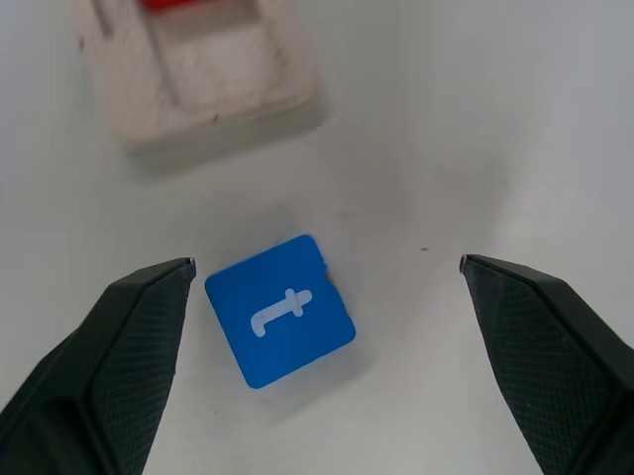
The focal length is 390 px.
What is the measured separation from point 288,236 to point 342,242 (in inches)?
0.66

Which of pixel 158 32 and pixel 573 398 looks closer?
pixel 573 398

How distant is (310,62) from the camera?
12.9 cm

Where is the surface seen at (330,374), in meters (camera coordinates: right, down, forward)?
(0.005, 0.040, 0.112)

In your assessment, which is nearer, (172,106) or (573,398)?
(573,398)

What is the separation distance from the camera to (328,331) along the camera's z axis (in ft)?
0.36

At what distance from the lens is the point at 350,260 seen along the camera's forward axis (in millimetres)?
121

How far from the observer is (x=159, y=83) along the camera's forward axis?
117mm

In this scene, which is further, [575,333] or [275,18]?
[275,18]

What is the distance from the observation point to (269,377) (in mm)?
105

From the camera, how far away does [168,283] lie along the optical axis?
85mm

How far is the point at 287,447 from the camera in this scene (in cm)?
10.5

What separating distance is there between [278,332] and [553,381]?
65 millimetres

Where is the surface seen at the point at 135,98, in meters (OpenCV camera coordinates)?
(-0.053, -0.042, 0.116)

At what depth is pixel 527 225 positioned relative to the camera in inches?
5.27

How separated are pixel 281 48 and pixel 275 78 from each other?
1.1cm

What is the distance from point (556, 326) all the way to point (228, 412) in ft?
0.26

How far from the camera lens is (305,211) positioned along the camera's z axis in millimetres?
122

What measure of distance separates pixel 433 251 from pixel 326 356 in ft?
0.16

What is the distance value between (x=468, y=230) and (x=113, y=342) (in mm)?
110

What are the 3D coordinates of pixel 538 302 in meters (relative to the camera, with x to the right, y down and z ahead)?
(0.042, 0.012, 0.071)
